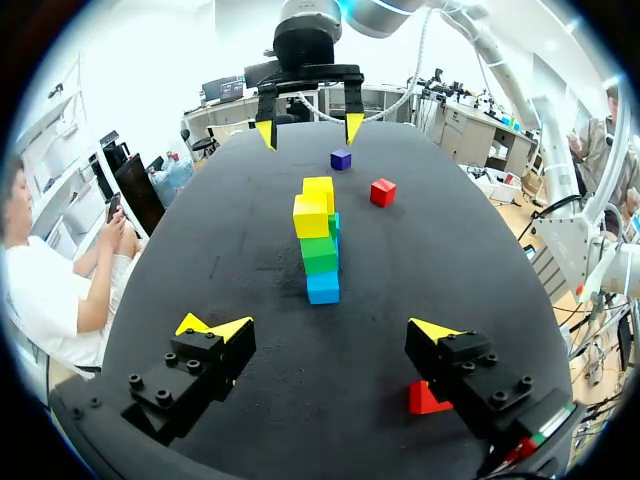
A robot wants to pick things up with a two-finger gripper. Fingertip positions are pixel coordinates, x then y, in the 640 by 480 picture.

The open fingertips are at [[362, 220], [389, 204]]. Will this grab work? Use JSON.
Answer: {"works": false, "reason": "finger_hits_object"}

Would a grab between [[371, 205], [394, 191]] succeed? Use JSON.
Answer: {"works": true}

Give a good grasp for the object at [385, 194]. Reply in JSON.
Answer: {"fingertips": [[361, 191], [395, 209]]}

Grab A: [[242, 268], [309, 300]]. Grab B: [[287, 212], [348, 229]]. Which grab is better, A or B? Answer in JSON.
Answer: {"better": "B", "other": "misses"}

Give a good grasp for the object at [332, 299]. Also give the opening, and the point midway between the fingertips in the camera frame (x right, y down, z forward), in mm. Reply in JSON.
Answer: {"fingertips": [[287, 232], [342, 230]], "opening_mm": 55, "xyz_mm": [-15, -13, 207]}

